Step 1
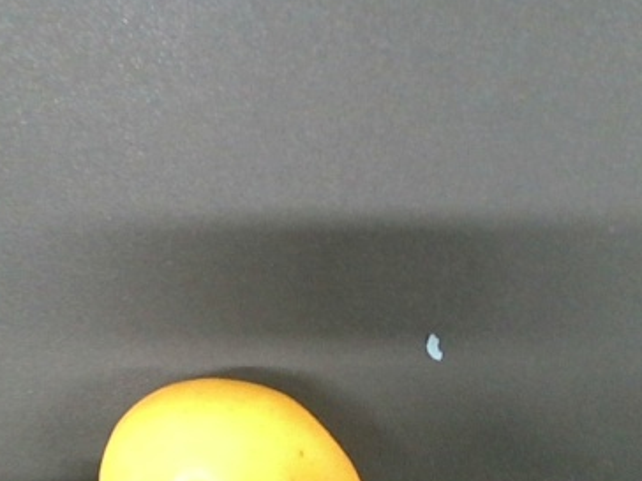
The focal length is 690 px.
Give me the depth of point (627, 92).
16.9 centimetres.

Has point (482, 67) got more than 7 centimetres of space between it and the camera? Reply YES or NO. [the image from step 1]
YES.

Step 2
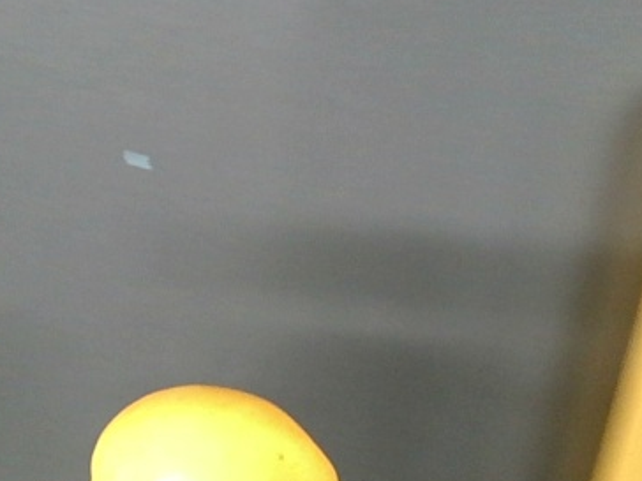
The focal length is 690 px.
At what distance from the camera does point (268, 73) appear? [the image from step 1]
16.0 centimetres.

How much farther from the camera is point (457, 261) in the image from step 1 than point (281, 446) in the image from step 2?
2.4 centimetres.

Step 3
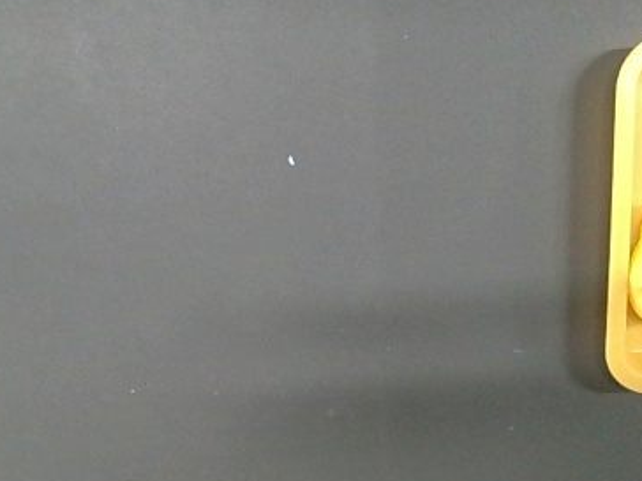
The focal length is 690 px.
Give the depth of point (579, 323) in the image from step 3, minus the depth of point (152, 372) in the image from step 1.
38.4 centimetres.

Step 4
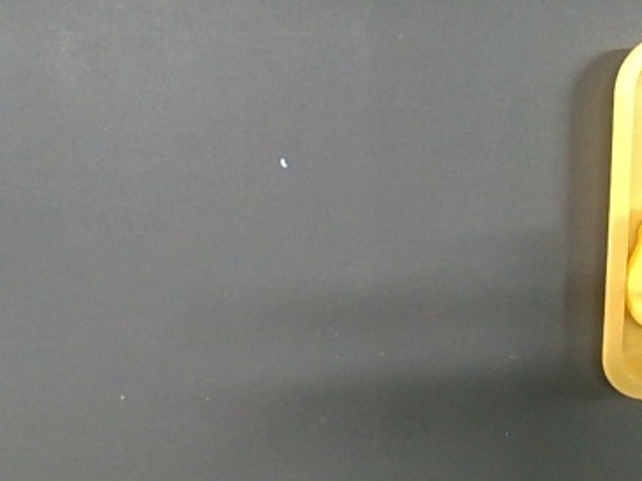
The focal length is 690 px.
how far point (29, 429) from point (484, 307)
37.0 centimetres.

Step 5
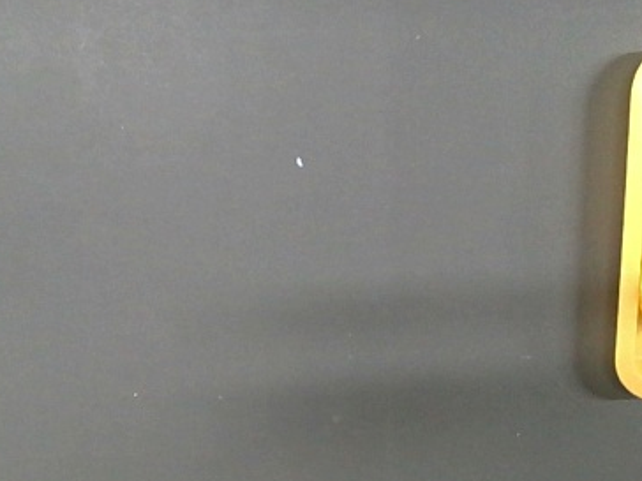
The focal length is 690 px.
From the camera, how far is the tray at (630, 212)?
50.5 centimetres.

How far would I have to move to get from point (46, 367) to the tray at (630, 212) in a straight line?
44.8 centimetres.

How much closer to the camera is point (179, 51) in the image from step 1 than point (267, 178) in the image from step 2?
14.8 centimetres.

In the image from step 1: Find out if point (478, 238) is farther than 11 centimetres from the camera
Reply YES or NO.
YES.

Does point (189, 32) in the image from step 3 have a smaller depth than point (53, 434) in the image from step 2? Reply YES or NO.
NO.

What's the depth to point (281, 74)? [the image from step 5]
49.6 centimetres.

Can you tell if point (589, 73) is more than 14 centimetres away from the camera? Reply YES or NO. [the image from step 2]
YES.

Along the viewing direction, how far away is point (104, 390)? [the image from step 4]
51.7 centimetres.

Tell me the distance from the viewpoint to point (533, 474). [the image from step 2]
34.5 centimetres.

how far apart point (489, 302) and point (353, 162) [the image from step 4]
15.0 centimetres.

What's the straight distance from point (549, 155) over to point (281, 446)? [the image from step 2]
21.4 centimetres.

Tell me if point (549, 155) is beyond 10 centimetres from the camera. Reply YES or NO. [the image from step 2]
YES.

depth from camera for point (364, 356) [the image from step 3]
54.1 centimetres.

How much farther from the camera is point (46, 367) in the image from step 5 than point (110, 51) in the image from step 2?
22.3 centimetres.

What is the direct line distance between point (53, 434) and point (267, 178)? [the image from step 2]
16.5 centimetres.

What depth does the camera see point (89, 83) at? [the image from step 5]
48.5 centimetres.

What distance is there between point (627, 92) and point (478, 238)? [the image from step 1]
4.8 centimetres.

